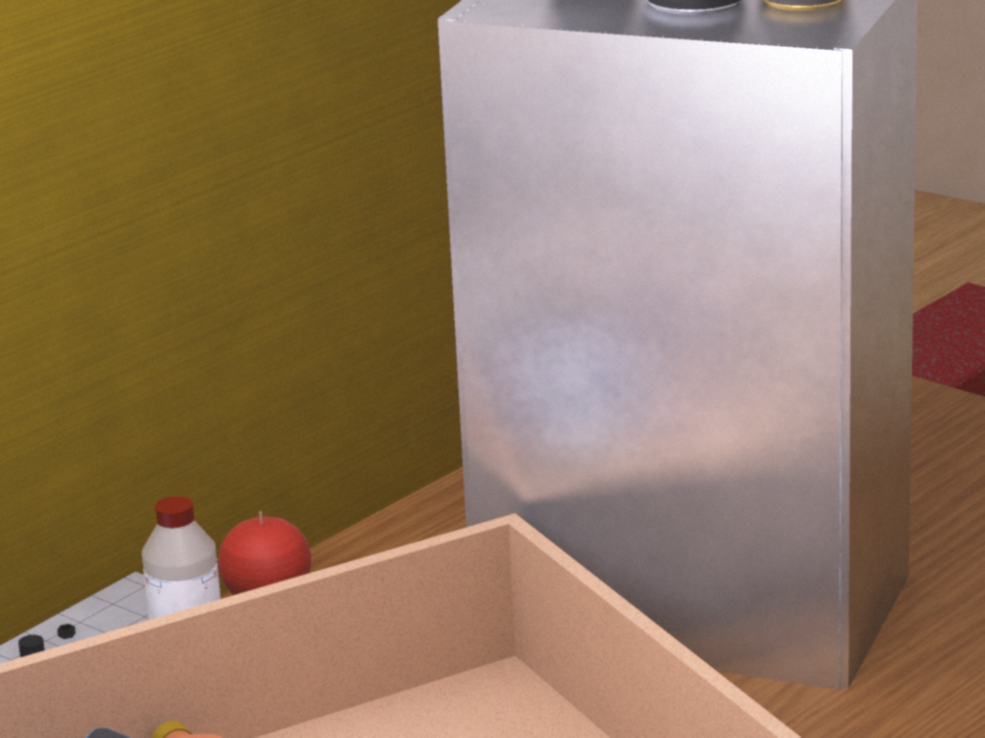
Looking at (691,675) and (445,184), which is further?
(445,184)

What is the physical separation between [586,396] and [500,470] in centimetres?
10.3

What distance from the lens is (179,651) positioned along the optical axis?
2.12m

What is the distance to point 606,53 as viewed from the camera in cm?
206.4

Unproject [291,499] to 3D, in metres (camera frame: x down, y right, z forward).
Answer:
(0.134, -0.206, 2.959)

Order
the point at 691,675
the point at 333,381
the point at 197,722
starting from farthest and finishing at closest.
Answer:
the point at 333,381
the point at 197,722
the point at 691,675

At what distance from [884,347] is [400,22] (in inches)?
34.65

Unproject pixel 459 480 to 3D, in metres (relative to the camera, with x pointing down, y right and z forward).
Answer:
(0.100, -0.030, 2.565)

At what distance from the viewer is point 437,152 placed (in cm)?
299.8

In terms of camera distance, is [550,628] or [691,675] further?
[550,628]

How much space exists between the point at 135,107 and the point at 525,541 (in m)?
0.69

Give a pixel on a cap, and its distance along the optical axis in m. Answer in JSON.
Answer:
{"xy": [31, 645], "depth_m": 2.295}

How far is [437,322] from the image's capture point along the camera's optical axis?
10.056 feet

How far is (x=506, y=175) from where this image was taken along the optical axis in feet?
7.00

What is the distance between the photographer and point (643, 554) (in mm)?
2224

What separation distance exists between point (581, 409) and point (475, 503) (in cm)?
13.0

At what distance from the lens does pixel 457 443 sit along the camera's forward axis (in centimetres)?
314.1

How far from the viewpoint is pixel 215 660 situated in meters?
2.14
